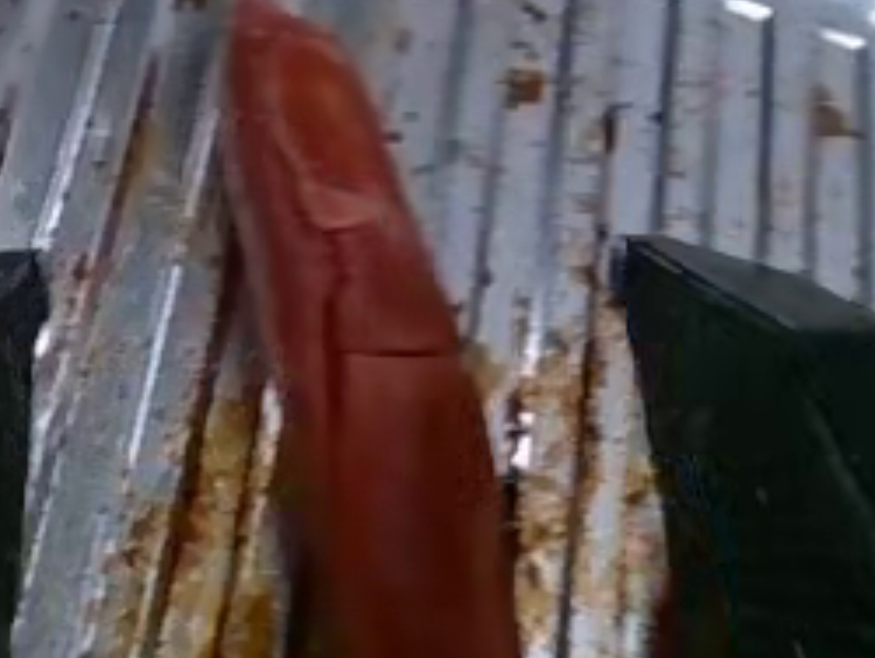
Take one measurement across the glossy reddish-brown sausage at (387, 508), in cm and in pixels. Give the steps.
Physical size ≈ 1.9 cm
Edge pixels: (293, 525), (500, 489)
Apparent size = sqrt((500 - 293)^2 + (525 - 489)^2) = 210 px
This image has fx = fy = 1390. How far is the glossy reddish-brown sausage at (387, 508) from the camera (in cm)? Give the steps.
Depth = focal length * physical size / apparent size = 1390 * 1.9 / 210 = 12.6 cm
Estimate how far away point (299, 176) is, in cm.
12.9
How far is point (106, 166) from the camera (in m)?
0.136
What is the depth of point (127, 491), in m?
0.123
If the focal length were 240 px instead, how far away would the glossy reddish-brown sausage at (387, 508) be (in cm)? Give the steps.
Depth = focal length * physical size / apparent size = 240 * 1.9 / 210 = 2.2 cm
